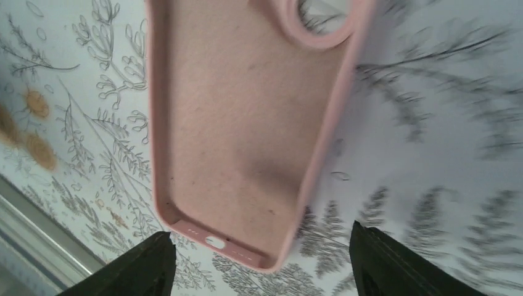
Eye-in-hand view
Query: What is the fingertip distance to the pink case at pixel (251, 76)? [millimeters] Roughly is fine. Number only.
Result: 63
